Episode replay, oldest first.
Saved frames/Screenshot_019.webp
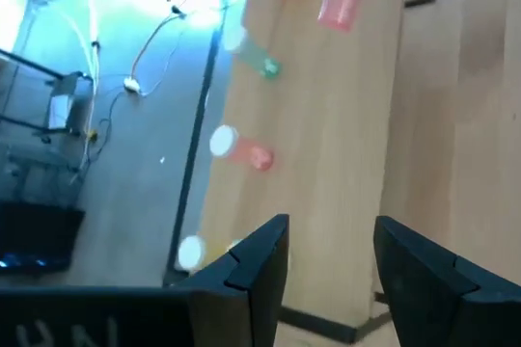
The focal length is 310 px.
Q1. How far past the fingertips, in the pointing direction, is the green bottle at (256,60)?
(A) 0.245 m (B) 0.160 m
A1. A

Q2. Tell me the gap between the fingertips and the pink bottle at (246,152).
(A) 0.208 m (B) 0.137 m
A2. A

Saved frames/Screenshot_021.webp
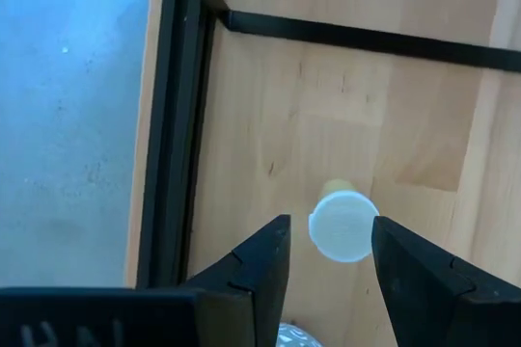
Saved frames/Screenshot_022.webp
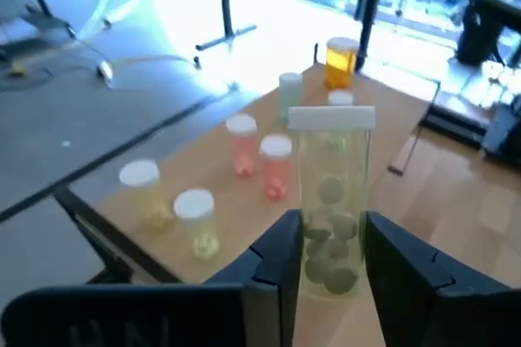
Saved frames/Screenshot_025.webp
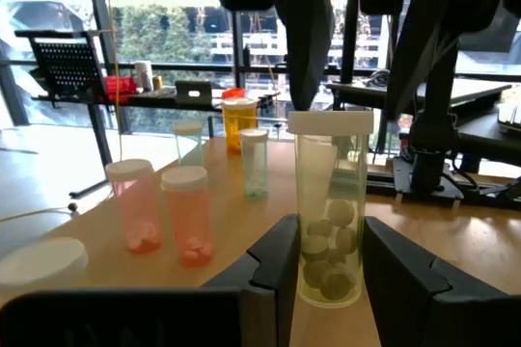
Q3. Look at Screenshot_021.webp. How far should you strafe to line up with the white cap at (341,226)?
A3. Right by 0.004 m

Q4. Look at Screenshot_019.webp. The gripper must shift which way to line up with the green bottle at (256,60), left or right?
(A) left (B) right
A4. A

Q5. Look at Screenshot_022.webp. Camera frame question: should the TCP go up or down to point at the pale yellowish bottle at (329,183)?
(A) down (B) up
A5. B

